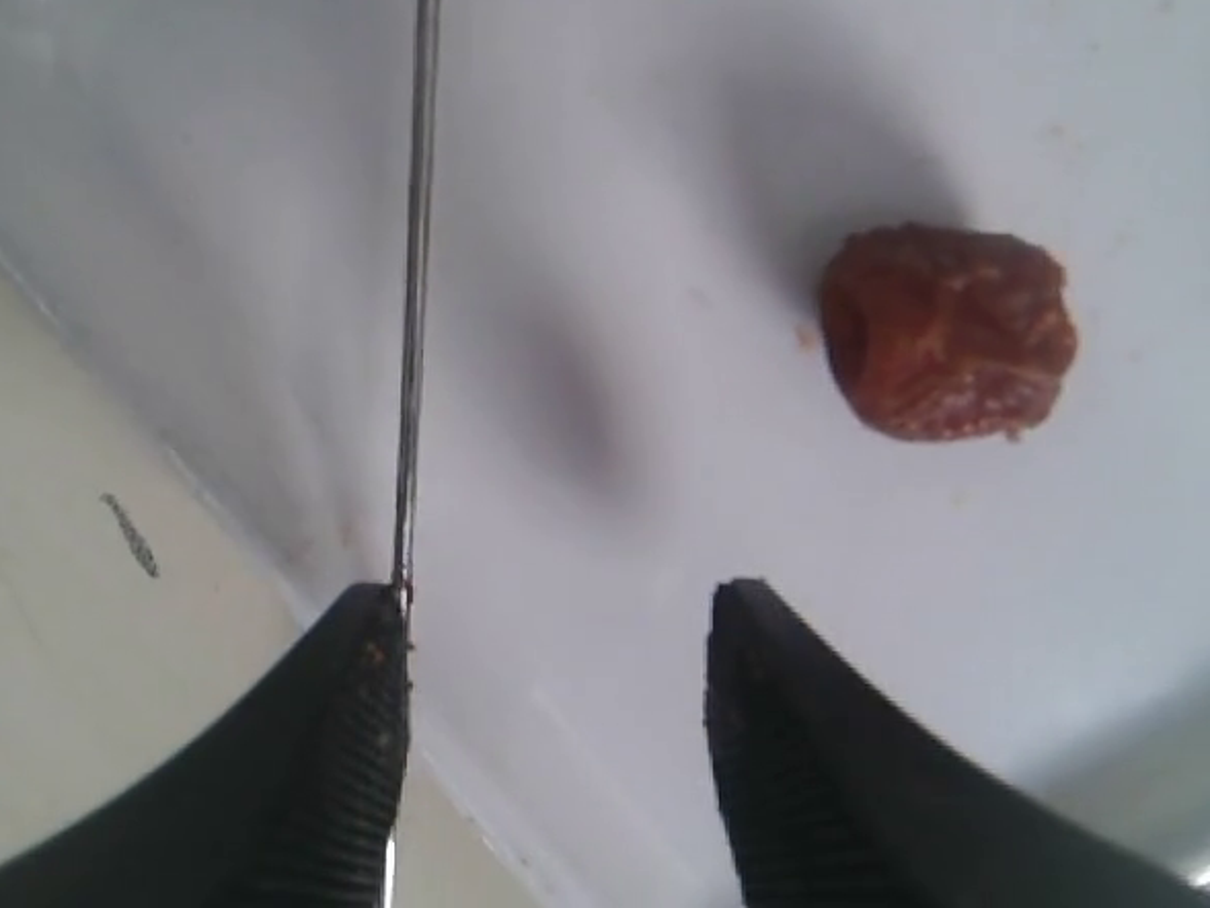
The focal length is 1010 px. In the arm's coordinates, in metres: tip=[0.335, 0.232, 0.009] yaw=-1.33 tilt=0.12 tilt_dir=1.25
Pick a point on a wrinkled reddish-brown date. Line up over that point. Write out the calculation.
Wrinkled reddish-brown date: at (952, 337)
Spot straight below the gripper: (573, 575)
Error right in the image ≈ 0.038 m
Error up in the image ≈ 0.042 m
Image right, in the arm's axes = (cos(yaw), sin(yaw)) = (cos(-1.33), sin(-1.33)) = (0.238, -0.971)
Image up, in the arm's axes = (-sin(yaw), cos(yaw)) = (0.971, 0.238)
Move = error right * image right + error up * image up = 0.038 * (0.238, -0.971) + 0.042 * (0.971, 0.238) = (0.050, -0.027) m
New position = tip + move = (0.335, 0.232) + (0.050, -0.027) = (0.385, 0.205) m
Length of the move = sqrt(0.050^2 + (-0.027)^2) = 0.057 m
Lined up before moving (within 0.02 m)? 0.057 >= 0.02, so no
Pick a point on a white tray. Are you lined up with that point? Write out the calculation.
White tray: at (163, 107)
Spot straight below the gripper: (573, 575)
Error right in the image ≈ -0.054 m
Error up in the image ≈ 0.061 m
Image right, in the arm's axes = (cos(yaw), sin(yaw)) = (cos(-1.33), sin(-1.33)) = (0.238, -0.971)
Image up, in the arm's axes = (-sin(yaw), cos(yaw)) = (0.971, 0.238)
Move = error right * image right + error up * image up = -0.054 * (0.238, -0.971) + 0.061 * (0.971, 0.238) = (0.046, 0.067) m
New position = tip + move = (0.335, 0.232) + (0.046, 0.067) = (0.381, 0.299) m
Length of the move = sqrt(0.046^2 + 0.067^2) = 0.081 m
Lined up (within 0.02 m)? 0.081 >= 0.02, so no
